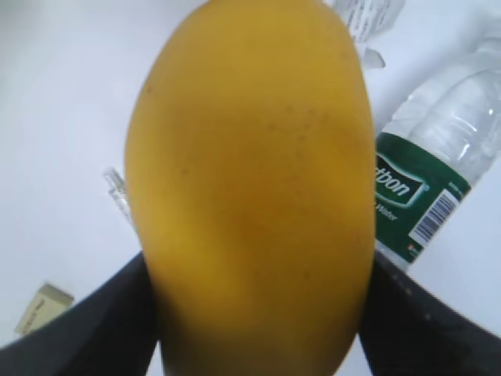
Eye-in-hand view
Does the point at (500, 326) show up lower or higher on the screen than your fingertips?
lower
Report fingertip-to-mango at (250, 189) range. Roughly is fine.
roughly 53 millimeters
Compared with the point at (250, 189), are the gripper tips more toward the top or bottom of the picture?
bottom
